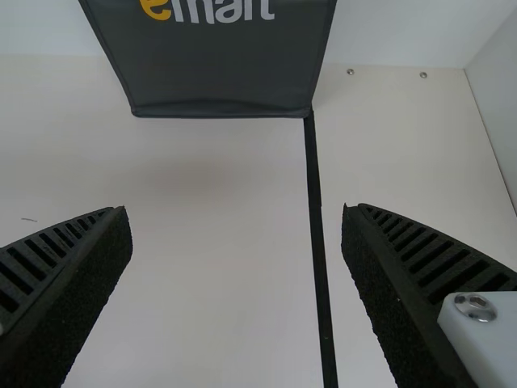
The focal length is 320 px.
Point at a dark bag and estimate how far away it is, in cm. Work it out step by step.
Pixel: (218, 73)
Opposite edges: (108, 59), (322, 59)
Size in the image = 322 − 108 = 214 px
Actual size ≈ 29.0 cm
Distance = focal length × actual size ÷ size in the image = 320 × 29.0 ÷ 214 = 43.4 cm
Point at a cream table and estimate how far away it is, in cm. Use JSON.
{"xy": [203, 242], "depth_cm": 44.1}
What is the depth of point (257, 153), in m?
0.506
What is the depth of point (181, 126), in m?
0.521
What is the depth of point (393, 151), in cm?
52.1
